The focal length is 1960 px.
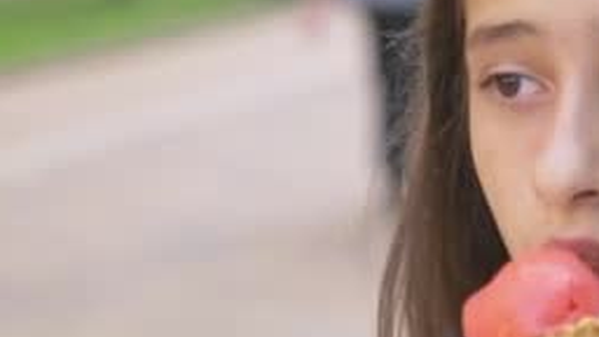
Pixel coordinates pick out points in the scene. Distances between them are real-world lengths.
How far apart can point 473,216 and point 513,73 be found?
30cm

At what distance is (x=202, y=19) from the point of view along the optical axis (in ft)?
64.5

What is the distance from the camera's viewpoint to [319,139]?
12653 millimetres

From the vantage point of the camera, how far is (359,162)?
11.8 m

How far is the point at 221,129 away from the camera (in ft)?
43.4

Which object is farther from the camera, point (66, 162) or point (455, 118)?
point (66, 162)

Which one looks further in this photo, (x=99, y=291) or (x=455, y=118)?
(x=99, y=291)

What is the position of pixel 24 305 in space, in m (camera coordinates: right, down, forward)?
(-1.19, 0.59, 8.60)

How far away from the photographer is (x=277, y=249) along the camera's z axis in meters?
9.46

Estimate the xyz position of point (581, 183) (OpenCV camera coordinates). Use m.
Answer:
(0.22, 0.01, 1.55)

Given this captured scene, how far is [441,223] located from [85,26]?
17.4 m

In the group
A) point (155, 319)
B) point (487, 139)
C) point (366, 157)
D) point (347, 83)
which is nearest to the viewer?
point (487, 139)

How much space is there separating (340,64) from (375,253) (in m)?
7.19

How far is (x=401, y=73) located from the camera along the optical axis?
227 centimetres

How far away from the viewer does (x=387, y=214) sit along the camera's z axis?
32.2ft

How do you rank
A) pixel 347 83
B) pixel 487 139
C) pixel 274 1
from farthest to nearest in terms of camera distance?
1. pixel 274 1
2. pixel 347 83
3. pixel 487 139

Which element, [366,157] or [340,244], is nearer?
[340,244]

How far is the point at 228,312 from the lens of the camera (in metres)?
8.33

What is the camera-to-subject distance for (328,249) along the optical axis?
9.40 meters

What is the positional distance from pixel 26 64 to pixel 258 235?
7.32 metres

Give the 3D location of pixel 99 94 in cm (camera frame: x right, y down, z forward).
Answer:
(-154, -57, 1529)

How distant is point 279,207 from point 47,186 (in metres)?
1.63

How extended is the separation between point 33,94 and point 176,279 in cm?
690
